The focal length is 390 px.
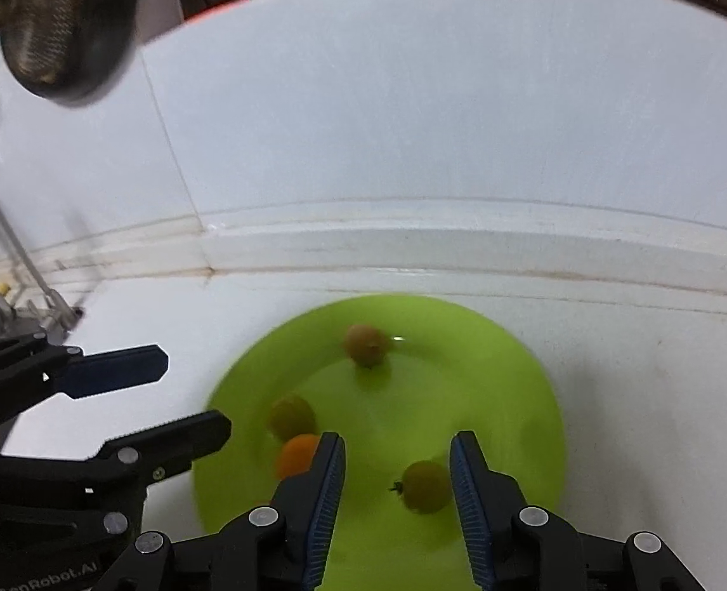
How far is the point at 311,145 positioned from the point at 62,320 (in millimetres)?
382

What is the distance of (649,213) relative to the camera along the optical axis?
0.25 metres

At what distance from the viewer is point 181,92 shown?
0.913 feet

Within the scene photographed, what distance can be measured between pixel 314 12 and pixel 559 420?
0.31m

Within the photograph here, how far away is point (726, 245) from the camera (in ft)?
0.76

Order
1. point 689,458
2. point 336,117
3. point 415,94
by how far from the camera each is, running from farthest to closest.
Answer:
point 336,117, point 415,94, point 689,458

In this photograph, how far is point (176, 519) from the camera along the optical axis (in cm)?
19.6

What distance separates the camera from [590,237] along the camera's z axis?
0.27m

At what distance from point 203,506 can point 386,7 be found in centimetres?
32.7

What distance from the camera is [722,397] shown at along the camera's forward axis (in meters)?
0.18

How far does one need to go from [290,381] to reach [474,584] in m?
0.17

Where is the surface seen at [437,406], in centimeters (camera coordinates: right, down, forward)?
(4.4, 6.7, 22.5)

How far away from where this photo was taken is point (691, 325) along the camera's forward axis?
0.24 metres

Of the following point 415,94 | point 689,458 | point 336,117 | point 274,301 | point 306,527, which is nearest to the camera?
point 306,527

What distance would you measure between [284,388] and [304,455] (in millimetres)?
72

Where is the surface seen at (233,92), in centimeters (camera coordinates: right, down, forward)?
(-10.7, -16.5, 27.4)

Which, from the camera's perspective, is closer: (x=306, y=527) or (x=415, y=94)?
(x=306, y=527)

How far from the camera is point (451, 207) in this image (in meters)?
0.30

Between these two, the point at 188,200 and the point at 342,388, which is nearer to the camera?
the point at 342,388

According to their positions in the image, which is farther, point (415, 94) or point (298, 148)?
point (298, 148)

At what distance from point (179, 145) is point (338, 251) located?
18.4cm

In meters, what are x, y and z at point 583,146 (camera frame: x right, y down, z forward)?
(0.157, -0.114, 0.240)

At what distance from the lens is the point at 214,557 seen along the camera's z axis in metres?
0.06
